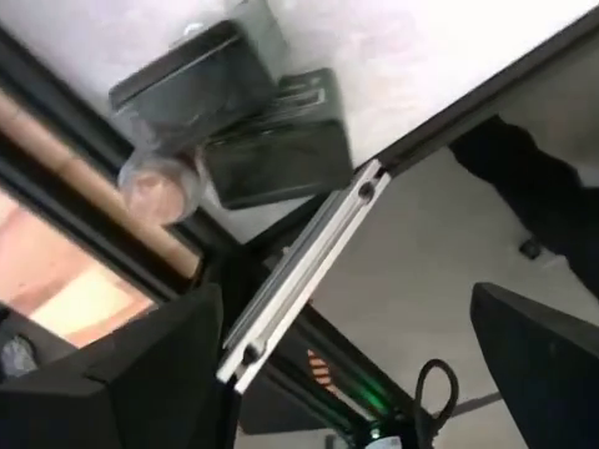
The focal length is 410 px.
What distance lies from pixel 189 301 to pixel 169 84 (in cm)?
8.5

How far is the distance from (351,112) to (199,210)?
116 millimetres

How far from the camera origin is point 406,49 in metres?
0.21

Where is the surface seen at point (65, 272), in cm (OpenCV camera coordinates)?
(-17.4, 3.6, 30.3)

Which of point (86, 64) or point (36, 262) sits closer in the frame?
point (86, 64)

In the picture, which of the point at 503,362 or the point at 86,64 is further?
the point at 86,64

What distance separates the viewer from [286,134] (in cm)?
15.2

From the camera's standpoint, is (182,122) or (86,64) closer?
(182,122)

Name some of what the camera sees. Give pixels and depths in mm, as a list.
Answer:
- black frame rail (333, 363): 334 mm
- jar (154, 188): 191 mm

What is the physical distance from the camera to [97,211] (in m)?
0.26

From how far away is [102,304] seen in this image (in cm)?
32.1

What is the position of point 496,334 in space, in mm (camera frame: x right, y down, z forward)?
(46, 26, 93)

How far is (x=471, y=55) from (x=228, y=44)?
0.14 metres

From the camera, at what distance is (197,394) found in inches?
3.53

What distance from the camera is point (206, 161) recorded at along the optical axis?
0.16 m

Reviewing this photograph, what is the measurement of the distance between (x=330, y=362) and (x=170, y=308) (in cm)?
26.9

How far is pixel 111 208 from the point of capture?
0.27m

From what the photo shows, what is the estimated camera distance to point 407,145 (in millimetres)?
240
